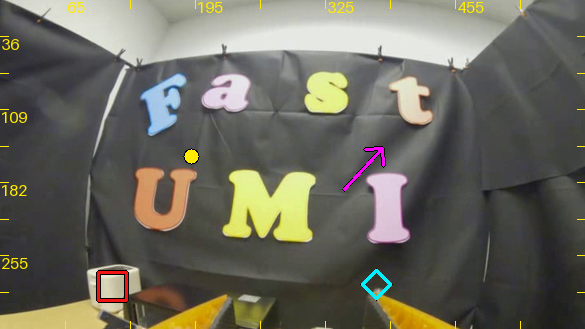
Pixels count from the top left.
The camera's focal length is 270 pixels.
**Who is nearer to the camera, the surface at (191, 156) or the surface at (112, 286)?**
the surface at (112, 286)

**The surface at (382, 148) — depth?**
106.8 cm

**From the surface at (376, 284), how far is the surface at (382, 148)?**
62.9 cm

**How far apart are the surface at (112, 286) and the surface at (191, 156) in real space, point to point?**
70.5 cm

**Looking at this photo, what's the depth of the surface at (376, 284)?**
84.3 cm

